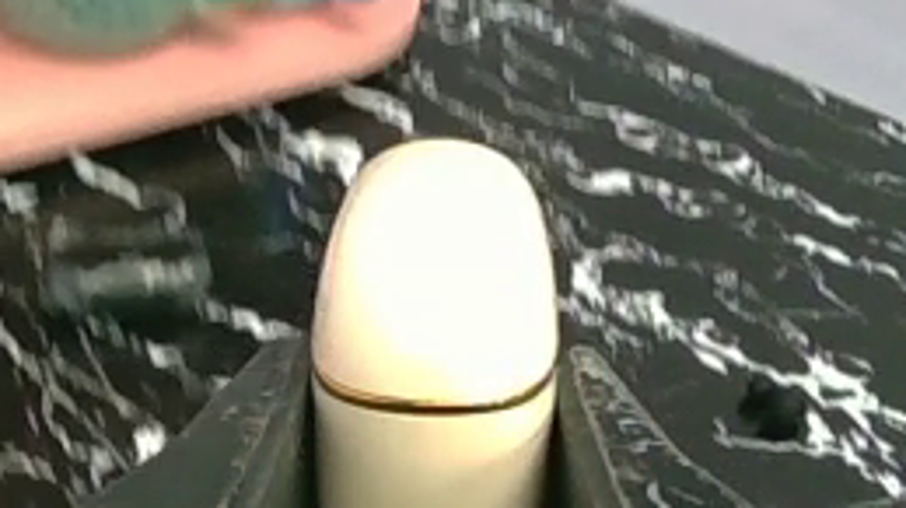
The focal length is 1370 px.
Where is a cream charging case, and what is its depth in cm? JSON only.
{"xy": [435, 289], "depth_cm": 12.1}
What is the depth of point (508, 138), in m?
0.702
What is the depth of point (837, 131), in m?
0.766
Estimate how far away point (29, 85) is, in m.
0.618
